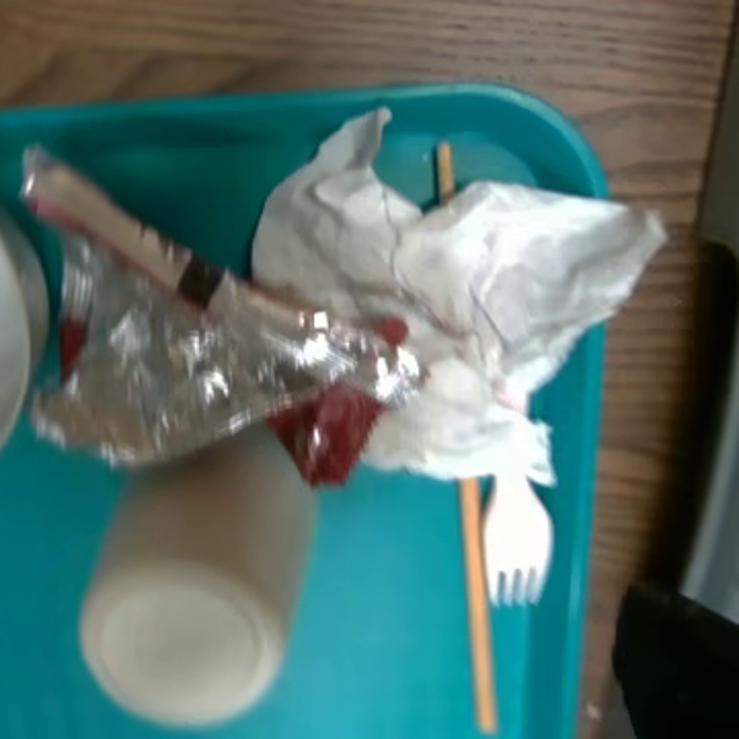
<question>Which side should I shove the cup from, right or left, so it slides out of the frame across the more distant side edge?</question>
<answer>left</answer>
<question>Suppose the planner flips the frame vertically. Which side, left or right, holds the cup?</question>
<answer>left</answer>
